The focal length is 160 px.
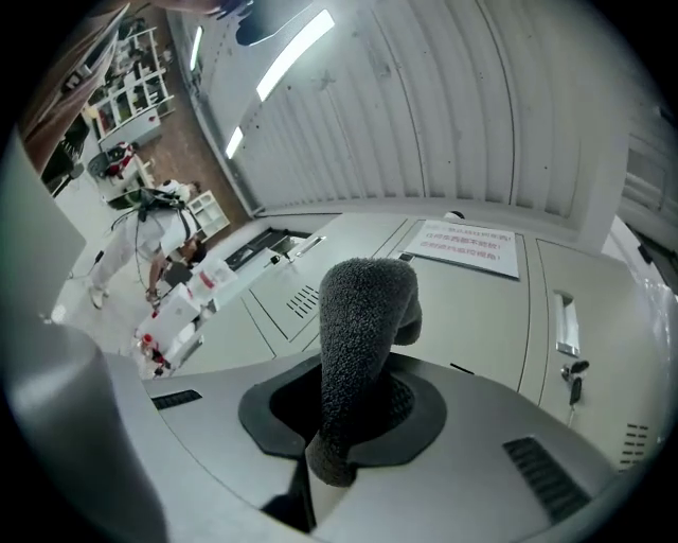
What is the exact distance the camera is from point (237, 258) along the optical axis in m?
3.123

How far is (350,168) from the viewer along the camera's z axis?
5.392 ft

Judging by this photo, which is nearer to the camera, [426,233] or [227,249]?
[426,233]

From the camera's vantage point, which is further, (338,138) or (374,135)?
(338,138)

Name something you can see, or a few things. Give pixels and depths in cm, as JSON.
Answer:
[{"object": "cloth", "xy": [359, 351], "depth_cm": 6.7}]

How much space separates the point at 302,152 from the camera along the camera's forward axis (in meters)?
1.904

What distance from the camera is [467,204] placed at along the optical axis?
1.035 metres

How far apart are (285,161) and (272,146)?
1.314 feet

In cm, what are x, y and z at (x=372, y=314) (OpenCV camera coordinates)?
(1.1, 1.9, 6.8)

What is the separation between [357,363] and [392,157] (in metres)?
1.677

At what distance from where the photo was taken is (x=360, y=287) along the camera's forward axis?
0.070 m

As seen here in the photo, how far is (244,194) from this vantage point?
377.7 centimetres

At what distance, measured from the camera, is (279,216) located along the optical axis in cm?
309.2

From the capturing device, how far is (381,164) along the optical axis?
1.389 metres

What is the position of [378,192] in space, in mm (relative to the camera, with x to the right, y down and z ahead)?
(357, -850, 1632)

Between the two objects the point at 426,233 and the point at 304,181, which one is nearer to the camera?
the point at 426,233

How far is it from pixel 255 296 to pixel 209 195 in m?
4.783

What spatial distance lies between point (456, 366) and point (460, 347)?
0.080 ft
